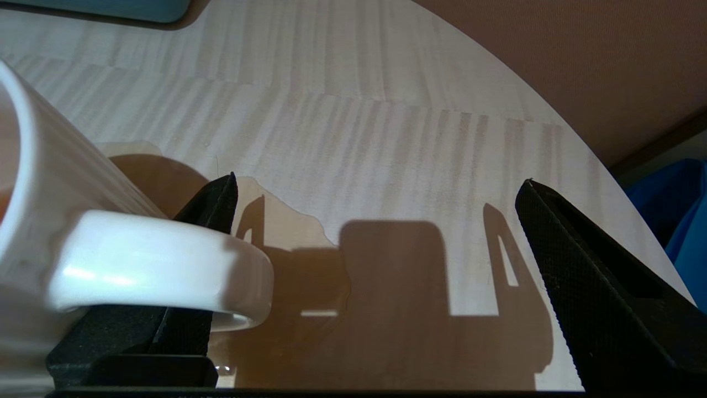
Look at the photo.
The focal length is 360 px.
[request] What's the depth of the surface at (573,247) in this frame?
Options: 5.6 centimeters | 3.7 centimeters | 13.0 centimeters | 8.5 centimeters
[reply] 8.5 centimeters
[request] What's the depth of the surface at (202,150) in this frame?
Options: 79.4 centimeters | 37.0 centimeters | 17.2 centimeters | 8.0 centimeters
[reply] 17.2 centimeters
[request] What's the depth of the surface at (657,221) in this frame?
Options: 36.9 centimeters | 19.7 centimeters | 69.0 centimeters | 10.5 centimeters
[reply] 36.9 centimeters
